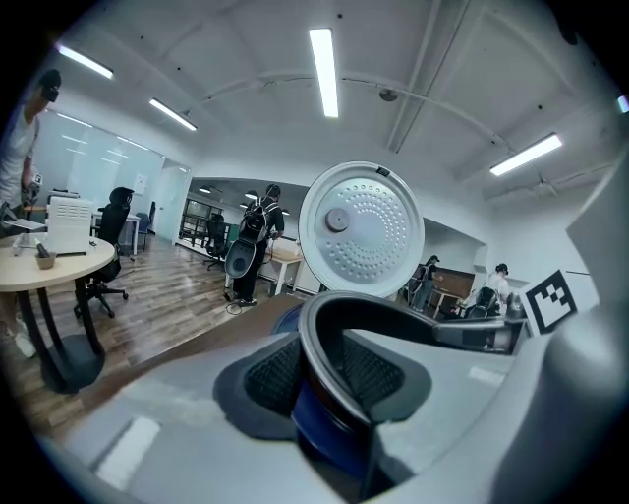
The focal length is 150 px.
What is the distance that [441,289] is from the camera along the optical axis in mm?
3386

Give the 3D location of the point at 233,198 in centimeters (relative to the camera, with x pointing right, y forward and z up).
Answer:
(-312.6, 474.8, 214.9)

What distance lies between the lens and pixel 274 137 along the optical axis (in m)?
2.802

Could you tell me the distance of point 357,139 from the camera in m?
2.546

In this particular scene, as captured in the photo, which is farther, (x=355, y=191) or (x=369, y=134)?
(x=369, y=134)

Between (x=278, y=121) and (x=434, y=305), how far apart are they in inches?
254.51

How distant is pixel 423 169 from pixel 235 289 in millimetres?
4043

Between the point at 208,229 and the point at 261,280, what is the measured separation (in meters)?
1.486

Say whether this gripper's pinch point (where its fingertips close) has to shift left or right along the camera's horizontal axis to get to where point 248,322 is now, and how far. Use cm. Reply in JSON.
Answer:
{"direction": "left", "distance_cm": 24.1}

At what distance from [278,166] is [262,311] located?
3.308 metres

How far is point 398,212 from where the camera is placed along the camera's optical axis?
0.283 m

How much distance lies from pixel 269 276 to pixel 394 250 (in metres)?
2.963

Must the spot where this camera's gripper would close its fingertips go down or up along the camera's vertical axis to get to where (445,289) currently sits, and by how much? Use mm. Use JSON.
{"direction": "down", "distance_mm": 863}

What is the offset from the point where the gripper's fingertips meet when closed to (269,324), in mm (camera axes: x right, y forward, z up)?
(-176, 355, -174)

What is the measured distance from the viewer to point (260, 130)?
9.233 ft

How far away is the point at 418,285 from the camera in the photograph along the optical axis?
3.450m

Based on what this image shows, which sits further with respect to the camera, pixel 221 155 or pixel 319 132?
pixel 221 155

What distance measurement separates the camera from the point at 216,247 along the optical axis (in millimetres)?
2542

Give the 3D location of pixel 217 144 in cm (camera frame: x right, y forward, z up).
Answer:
(-283.8, 306.5, 316.3)

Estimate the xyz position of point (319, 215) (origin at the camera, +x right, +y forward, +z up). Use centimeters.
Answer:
(0.1, 25.4, 7.4)

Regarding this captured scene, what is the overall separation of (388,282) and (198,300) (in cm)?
215.6

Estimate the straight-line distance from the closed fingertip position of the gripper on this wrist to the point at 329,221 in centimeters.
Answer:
18.1

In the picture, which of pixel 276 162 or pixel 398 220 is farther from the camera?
pixel 276 162

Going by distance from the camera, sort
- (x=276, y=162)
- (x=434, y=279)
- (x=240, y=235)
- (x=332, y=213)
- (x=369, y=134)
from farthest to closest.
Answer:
1. (x=434, y=279)
2. (x=276, y=162)
3. (x=369, y=134)
4. (x=240, y=235)
5. (x=332, y=213)

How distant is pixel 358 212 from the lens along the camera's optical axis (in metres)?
0.270

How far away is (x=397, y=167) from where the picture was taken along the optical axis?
8.318 feet

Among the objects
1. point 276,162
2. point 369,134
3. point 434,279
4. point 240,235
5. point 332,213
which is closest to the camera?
point 332,213
